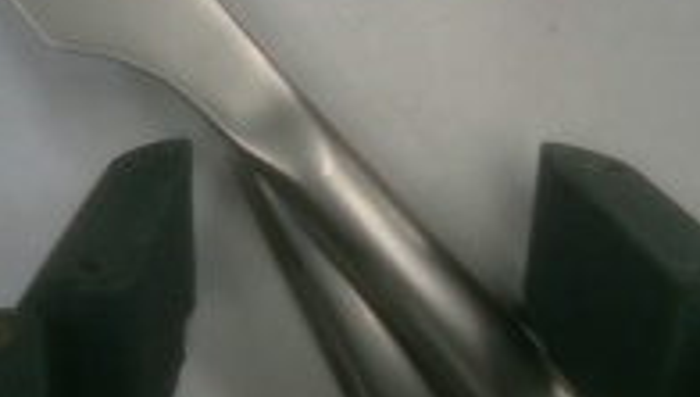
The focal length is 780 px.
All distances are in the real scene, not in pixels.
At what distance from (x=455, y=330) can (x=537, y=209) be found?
0.020 m

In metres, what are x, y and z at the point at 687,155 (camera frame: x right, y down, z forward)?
(0.048, -0.006, 0.115)

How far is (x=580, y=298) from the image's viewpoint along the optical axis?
0.081m

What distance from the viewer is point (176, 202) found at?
0.080 m

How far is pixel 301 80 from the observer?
0.369ft

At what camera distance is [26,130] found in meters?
0.109

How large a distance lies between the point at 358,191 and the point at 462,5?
0.113ft

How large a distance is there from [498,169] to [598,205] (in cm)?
3.5

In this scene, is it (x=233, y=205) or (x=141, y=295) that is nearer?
(x=141, y=295)

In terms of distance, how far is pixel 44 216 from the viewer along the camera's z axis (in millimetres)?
108

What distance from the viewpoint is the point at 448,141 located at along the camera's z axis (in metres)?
0.113

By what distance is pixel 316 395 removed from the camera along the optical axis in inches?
4.26

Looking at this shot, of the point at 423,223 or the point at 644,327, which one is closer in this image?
the point at 644,327

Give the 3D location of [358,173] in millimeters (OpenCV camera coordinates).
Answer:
(1, -3, 102)

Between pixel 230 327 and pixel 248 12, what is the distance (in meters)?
0.045

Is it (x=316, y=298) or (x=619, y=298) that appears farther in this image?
(x=316, y=298)

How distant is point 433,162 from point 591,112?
0.079 ft

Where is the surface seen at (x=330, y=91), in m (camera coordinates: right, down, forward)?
(-0.003, -0.016, 0.112)

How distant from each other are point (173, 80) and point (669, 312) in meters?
0.063

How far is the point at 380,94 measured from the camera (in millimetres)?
113

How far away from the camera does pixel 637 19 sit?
11.6cm
